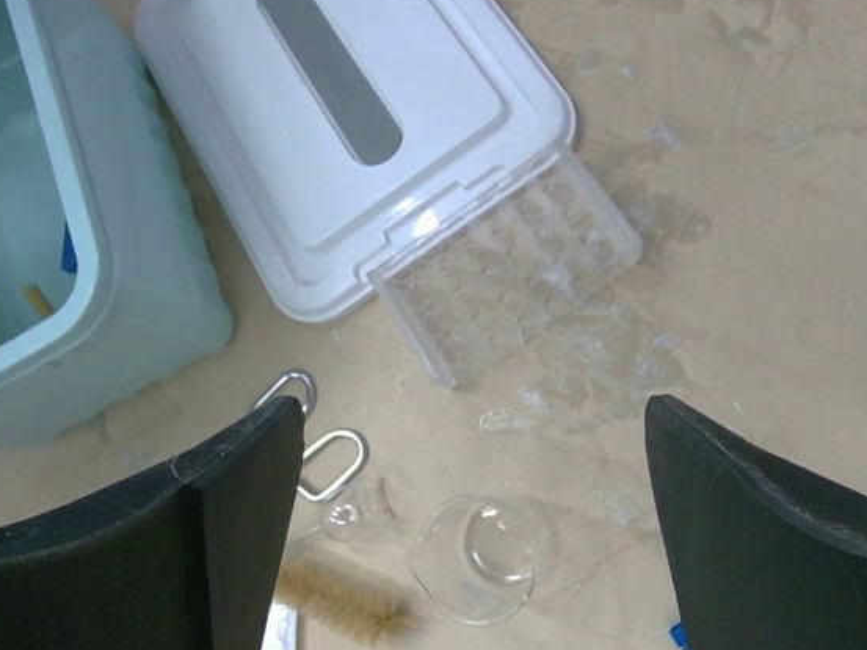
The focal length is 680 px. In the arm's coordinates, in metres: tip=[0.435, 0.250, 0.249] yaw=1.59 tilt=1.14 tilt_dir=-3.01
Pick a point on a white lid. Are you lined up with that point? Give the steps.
White lid: pixel (367, 99)
Where the gripper would land if lowered straight down: (579, 462)
Gap right in the image ~ -0.122 m
Gap up in the image ~ 0.223 m
Image right, in the arm's axes = (cos(yaw), sin(yaw)) = (cos(1.59), sin(1.59)) = (-0.019, 1.000)
Image up, in the arm's axes = (-sin(yaw), cos(yaw)) = (-1.000, -0.019)
Move = gap right * image right + gap up * image up = -0.122 * (-0.019, 1.000) + 0.223 * (-1.000, -0.019) = (-0.221, -0.126) m
Goal = tip + move = (0.435, 0.250) + (-0.221, -0.126) = (0.214, 0.124) m
Distance to move = sqrt((-0.221)**2 + (-0.126)**2) = 0.254 m
Lined up (within 0.02 m)? 0.254 >= 0.02, so no
